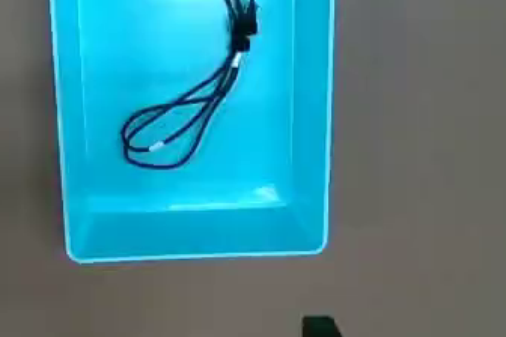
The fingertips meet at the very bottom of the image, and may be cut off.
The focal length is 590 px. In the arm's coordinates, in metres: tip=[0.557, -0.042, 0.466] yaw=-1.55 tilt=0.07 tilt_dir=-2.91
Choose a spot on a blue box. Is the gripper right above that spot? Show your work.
Blue box: pixel (198, 241)
Spot straight below the gripper: (154, 91)
Offset right in the image ≈ 0.041 m
Offset up in the image ≈ -0.141 m
Image right, in the arm's axes = (cos(yaw), sin(yaw)) = (cos(-1.55), sin(-1.55)) = (0.021, -1.000)
Image up, in the arm's axes = (-sin(yaw), cos(yaw)) = (1.000, 0.021)
Move = offset right · image right + offset up · image up = 0.041 · (0.021, -1.000) + (-0.141) · (1.000, 0.021) = (-0.140, -0.044) m
Goal = tip + move = (0.557, -0.042) + (-0.140, -0.044) = (0.417, -0.086) m
Length of the move = √((-0.140)² + (-0.044)²) = 0.147 m
Lined up (within 0.02 m)? 0.147 ≥ 0.02, so no
